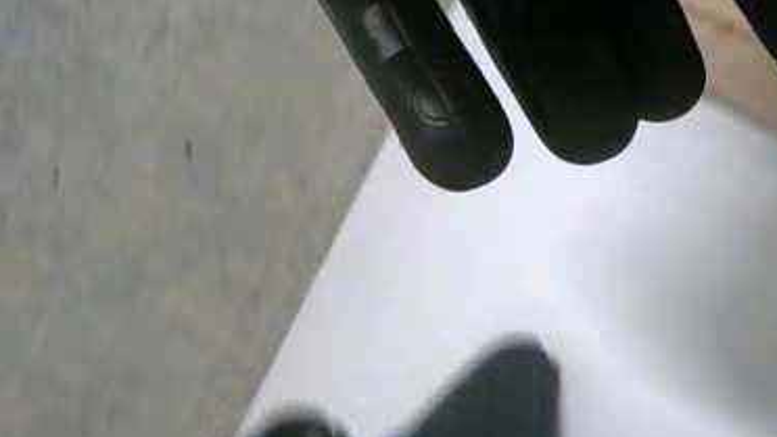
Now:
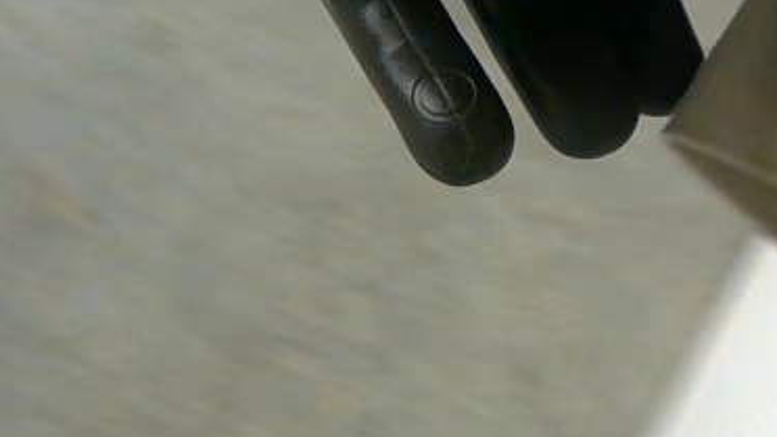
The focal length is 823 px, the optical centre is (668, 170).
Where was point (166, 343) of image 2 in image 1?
out of view
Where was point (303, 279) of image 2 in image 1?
out of view
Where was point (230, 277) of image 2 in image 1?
out of view
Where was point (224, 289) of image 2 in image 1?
out of view
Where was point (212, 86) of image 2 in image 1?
out of view
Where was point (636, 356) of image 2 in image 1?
[328, 126]
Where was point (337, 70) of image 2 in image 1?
out of view
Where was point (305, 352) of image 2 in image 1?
out of view
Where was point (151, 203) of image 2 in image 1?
out of view
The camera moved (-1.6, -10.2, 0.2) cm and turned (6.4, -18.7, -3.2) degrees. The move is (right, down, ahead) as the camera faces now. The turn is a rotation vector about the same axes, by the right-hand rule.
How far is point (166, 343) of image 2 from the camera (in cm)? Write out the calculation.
Same point in image 1: out of view, so can't triangulate
Depth by eye ~ 49.4 cm
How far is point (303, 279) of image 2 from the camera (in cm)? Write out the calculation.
Same point in image 1: out of view, so can't triangulate
Depth by eye ~ 51.4 cm
